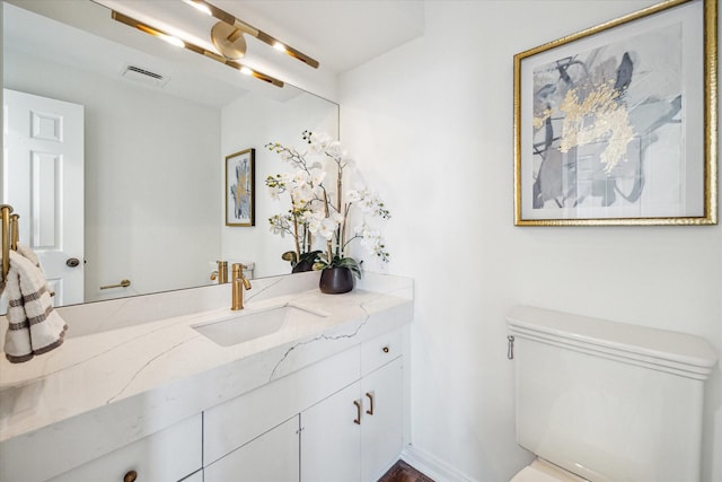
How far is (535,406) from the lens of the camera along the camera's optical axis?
3.29 feet

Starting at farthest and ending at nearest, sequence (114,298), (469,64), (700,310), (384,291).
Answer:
(384,291) → (469,64) → (114,298) → (700,310)

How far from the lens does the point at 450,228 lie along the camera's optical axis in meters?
1.36

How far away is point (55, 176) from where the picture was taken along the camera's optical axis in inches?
38.4

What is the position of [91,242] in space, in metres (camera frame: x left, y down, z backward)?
(0.95, 0.00, -1.05)

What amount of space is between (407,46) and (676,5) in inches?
37.9

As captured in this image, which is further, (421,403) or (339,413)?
(421,403)

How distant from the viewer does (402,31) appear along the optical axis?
141 cm

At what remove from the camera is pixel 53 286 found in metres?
0.97

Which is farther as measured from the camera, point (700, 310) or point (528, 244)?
point (528, 244)

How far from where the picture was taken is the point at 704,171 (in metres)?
0.83

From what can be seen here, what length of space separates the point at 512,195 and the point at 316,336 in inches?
36.2

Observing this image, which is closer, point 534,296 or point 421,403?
point 534,296

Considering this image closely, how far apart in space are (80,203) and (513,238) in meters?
1.58

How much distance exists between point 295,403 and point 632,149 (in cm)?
134

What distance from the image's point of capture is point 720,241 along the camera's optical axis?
83 cm

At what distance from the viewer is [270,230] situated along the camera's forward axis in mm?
1525

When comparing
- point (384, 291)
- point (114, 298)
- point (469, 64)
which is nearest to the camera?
point (114, 298)

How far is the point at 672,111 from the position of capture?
0.87 meters

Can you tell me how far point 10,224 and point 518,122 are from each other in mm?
1520

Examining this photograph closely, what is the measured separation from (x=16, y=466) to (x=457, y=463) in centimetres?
148

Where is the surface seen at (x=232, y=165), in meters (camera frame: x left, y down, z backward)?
(0.60, -0.36, -1.41)

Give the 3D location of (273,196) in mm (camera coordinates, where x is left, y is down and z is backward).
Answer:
(446, -224, -1528)
